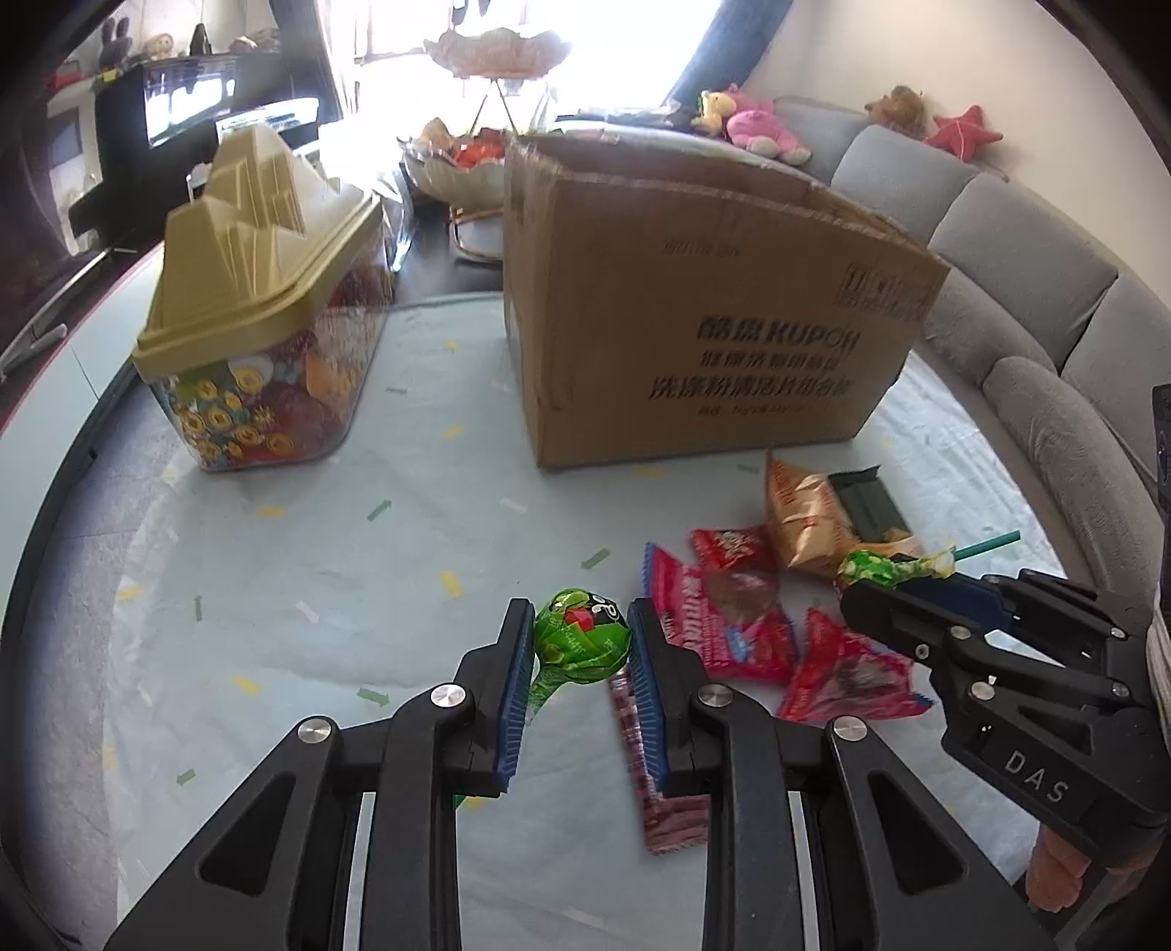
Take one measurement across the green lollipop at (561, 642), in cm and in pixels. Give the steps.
True span ~ 2.3 cm
Opposite edges: (542, 607), (584, 684)
Span in the image = sqrt((584 - 542)**2 + (684 - 607)**2) = 88 px
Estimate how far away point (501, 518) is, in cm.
21.8
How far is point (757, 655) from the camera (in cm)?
16.6
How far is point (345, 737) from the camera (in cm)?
6.7
